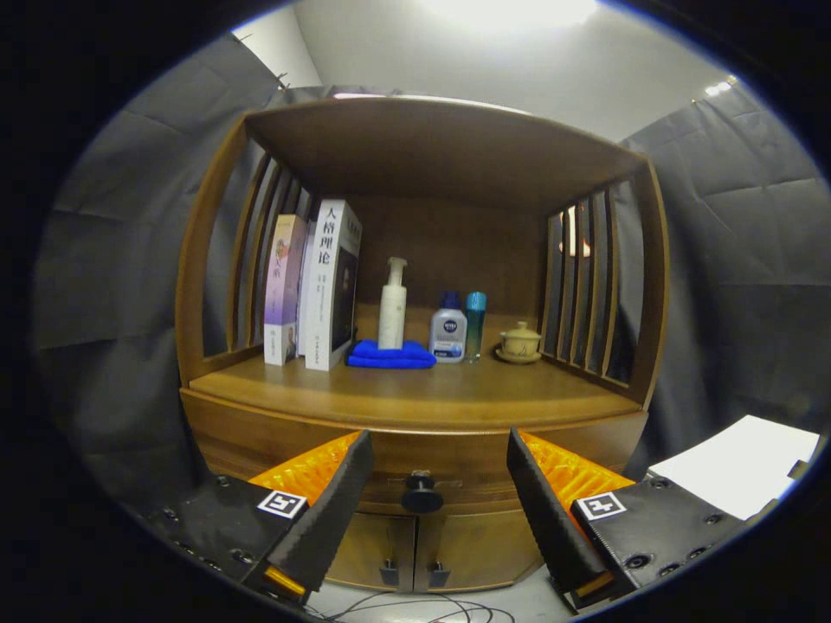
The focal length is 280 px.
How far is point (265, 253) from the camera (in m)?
0.38
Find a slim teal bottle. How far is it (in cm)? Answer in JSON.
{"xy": [478, 299], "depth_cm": 50.4}
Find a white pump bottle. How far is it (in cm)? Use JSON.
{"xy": [393, 295], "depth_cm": 47.5}
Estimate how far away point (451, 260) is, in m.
0.60
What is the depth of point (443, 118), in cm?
26.1
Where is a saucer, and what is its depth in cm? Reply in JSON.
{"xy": [505, 356], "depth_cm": 52.7}
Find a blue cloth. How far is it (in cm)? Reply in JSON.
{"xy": [409, 357], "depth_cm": 42.8}
